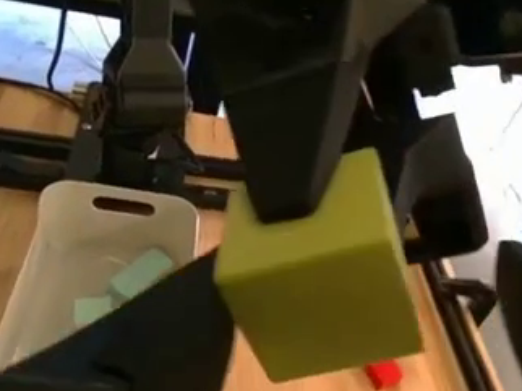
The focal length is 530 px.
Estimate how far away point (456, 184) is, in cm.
19.0
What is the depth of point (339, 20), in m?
0.115
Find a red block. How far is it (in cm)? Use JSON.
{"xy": [385, 380], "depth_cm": 51.7}
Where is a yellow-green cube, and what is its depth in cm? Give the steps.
Pixel: (308, 276)
Endpoints: (222, 293), (402, 248)
Span in the image = √((402 − 222)² + (293 − 248)²) = 186 px
Physical span ≈ 3.2 cm
Distance = focal length × physical span ÷ span in the image = 530 × 3.2 ÷ 186 = 9.1 cm
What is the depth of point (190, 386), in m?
0.078
